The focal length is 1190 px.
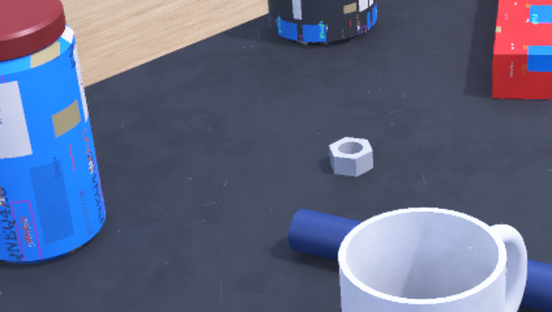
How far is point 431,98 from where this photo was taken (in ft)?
2.796

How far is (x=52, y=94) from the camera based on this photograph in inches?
26.05

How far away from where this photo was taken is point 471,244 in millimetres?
545

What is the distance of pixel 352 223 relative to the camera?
0.673 metres

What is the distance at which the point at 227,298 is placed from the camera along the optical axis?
66.4cm

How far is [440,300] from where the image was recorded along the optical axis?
489mm

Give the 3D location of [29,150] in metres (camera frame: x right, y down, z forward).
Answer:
(-0.137, -0.003, 0.667)

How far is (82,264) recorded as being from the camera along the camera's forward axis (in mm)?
705

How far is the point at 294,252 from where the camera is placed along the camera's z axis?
0.698 meters

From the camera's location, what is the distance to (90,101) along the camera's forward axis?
88.9 centimetres
